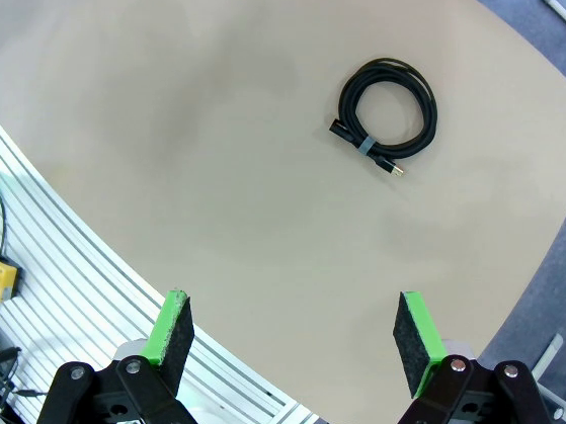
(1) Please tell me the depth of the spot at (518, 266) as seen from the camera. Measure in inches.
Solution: Somewhere near 16.0 inches.
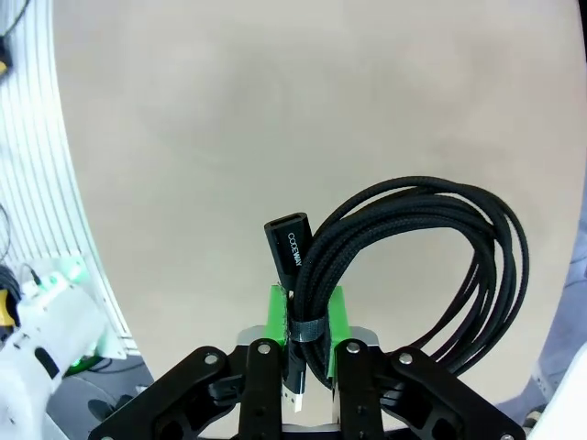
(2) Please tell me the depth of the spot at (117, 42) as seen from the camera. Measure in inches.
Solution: Somewhere near 10.3 inches.
